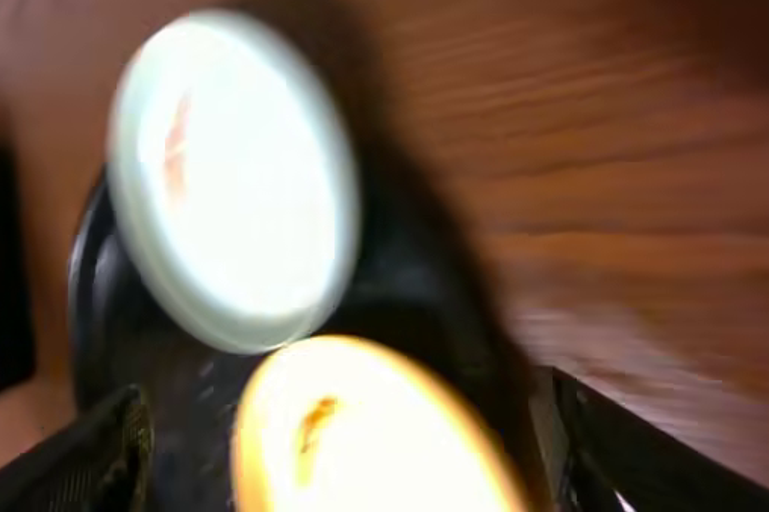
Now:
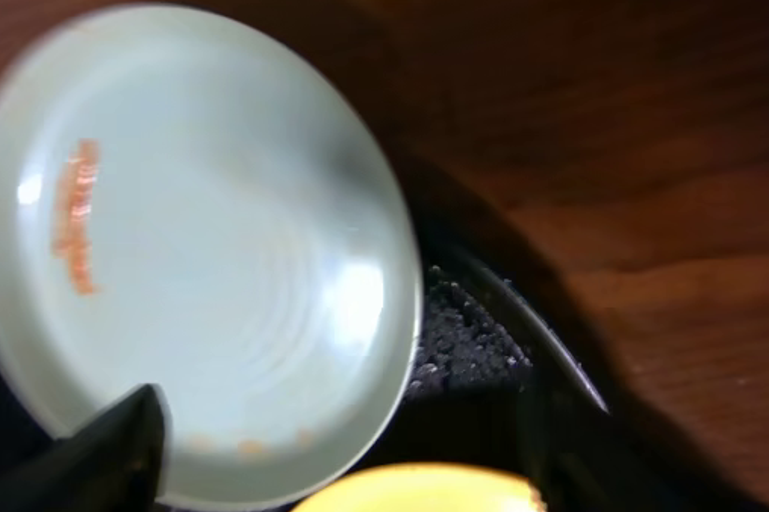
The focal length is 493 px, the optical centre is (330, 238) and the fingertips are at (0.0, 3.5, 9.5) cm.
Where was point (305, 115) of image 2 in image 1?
[294, 106]
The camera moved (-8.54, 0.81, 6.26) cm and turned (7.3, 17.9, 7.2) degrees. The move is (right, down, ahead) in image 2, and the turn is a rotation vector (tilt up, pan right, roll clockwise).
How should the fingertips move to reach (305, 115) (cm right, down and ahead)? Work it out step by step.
In image 1: (294, 106)
Lens distortion: small
Without the rotation = (294, 106) rotated by (-7.3, -17.9, -7.2) degrees = (120, 180)
Parallax in x = 120 − 305 = -185 px
Pixels from centre = 120 − 330 = -210 px
Depth = (focal length × move right − pixels from centre × move ahead) ÷ parallax = (493 × (-8.54) − (-210) × 6.26) ÷ (-185) = (-4210.22 − (-1314.6)) ÷ (-185) = -2895.62 ÷ (-185) = 15.7 cm
Right of the camera = (x − centre x) × depth ÷ focal length = (305 − 330) × 15.7 ÷ 493 = -0.8 cm
Down from the camera = (y − centre y) × depth ÷ focal length = (115 − 238) × 15.7 ÷ 493 = -3.9 cm
From the fingertips = (right, down, depth) − fingertips = (-0.8, -3.9, 15.7) − (0.0, 3.5, 9.5) = (-0.8, -7.4, 6.2) cm
Would the fingertips close on that exact spot? no
